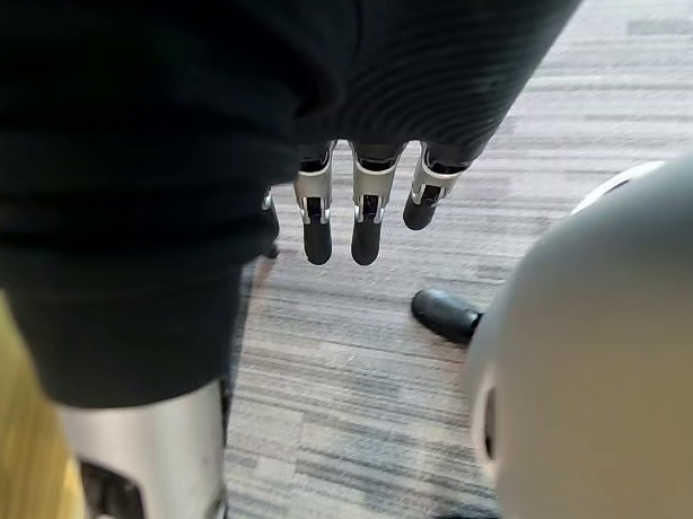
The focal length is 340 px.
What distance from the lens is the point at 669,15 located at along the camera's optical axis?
549 millimetres

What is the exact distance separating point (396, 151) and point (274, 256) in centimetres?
56.9

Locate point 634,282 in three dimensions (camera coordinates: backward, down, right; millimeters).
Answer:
(-92, 6, 77)

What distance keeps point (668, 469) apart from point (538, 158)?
1.892 ft

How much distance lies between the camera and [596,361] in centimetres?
9.5

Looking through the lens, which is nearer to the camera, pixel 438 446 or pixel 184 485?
pixel 184 485

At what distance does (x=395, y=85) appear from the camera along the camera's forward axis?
0.062 metres

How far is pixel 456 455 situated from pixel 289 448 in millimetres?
274

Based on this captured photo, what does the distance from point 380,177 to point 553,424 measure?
3.84 inches

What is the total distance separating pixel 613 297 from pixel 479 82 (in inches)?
2.88

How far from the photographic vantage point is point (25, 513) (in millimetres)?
308

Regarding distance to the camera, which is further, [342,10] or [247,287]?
[247,287]

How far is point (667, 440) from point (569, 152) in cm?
58.4

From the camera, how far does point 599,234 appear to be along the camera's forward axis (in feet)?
0.342

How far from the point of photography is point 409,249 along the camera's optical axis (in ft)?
1.927

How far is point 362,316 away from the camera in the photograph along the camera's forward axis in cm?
58.6

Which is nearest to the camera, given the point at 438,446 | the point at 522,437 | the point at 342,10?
the point at 342,10

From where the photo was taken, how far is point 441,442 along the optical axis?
51.4 cm

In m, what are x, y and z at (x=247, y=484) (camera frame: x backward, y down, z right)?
(-0.581, 0.394, -0.173)

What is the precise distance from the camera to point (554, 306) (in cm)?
11.0

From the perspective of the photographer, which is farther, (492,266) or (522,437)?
(492,266)

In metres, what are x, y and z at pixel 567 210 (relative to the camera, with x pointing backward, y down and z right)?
(-0.533, -0.075, 0.336)

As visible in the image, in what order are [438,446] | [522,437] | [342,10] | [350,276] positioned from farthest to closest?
1. [350,276]
2. [438,446]
3. [522,437]
4. [342,10]
